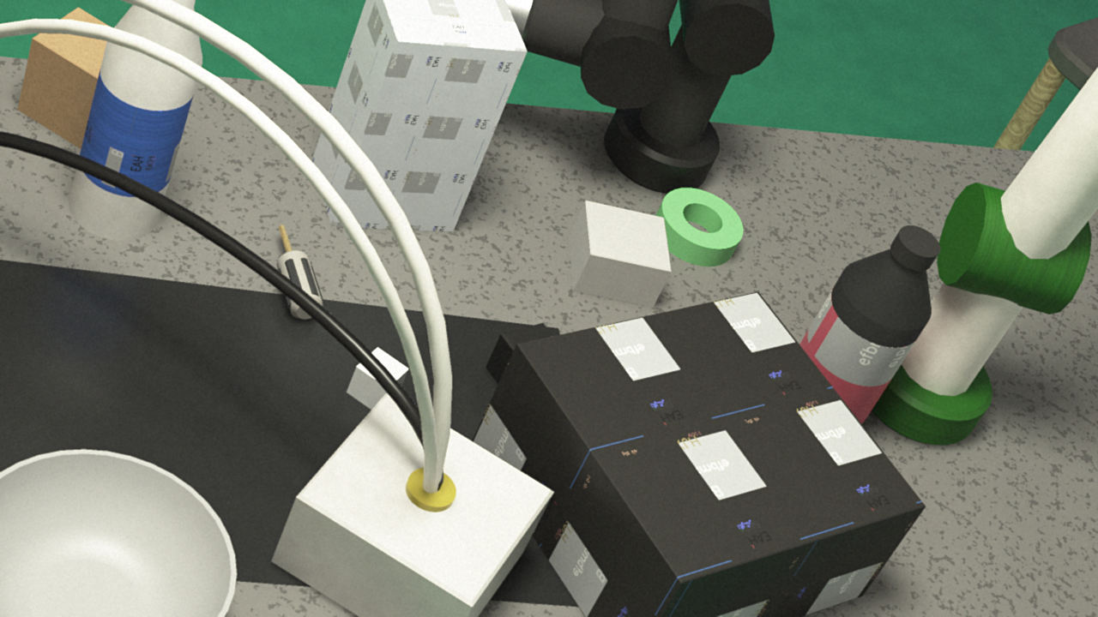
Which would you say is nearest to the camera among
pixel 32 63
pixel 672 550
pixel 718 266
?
pixel 672 550

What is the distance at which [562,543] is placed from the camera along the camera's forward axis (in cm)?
129.2

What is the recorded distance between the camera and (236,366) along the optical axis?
1337 millimetres

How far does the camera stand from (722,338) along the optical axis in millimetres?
1362

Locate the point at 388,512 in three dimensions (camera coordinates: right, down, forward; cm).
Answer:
(-9.3, 11.8, 120.6)

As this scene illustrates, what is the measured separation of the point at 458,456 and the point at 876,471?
10.57 inches

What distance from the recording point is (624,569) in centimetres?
124.3

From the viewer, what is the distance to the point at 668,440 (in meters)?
1.278

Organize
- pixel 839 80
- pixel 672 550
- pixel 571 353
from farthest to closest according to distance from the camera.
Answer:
pixel 839 80
pixel 571 353
pixel 672 550

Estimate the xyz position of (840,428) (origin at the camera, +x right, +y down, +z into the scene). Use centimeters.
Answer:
(18.6, 7.6, 133.8)

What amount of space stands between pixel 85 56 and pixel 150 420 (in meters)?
0.272

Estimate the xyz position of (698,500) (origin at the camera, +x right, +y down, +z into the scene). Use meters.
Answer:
(0.089, 0.114, 1.251)

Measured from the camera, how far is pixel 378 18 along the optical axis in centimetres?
138.2

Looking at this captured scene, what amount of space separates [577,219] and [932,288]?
0.306 m

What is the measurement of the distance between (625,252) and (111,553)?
1.493 ft

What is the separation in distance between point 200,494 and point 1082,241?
1.996ft

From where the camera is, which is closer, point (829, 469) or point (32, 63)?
point (829, 469)

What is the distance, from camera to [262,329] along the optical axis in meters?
1.367

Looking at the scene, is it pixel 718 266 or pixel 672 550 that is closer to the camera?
pixel 672 550

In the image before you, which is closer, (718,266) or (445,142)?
(445,142)

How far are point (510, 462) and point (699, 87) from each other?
0.377 meters

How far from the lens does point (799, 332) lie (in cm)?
154.6

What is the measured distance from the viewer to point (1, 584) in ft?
3.778
